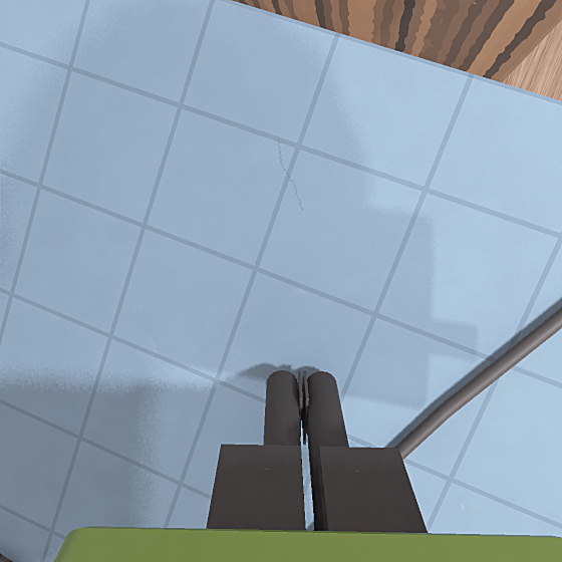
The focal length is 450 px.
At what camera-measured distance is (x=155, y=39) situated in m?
0.169

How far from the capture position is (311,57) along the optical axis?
16.0 centimetres

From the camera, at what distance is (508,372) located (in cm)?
16.0

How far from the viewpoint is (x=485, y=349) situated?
16.0 centimetres

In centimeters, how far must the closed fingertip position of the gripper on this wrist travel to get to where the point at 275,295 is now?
3.7

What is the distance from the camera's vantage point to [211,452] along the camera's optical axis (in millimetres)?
183

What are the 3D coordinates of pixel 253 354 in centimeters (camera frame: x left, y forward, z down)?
(1.1, 17.6, 2.9)

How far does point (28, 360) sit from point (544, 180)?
0.695ft

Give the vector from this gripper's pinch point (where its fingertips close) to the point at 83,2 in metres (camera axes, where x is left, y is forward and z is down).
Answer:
(0.083, 0.004, -0.147)

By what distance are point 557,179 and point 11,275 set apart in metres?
0.212

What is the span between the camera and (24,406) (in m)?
0.196

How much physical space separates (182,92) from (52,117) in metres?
0.055

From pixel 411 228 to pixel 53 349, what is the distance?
15.3 centimetres

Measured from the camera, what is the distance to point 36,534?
20.2cm

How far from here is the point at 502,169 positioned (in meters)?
0.153

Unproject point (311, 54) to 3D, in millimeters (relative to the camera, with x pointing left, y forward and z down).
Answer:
(-11, 160, -80)

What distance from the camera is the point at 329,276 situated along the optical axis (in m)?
0.167

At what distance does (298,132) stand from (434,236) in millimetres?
61

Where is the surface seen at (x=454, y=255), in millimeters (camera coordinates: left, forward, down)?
(-61, 159, -9)

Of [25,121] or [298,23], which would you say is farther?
[25,121]

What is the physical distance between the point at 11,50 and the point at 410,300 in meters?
0.183
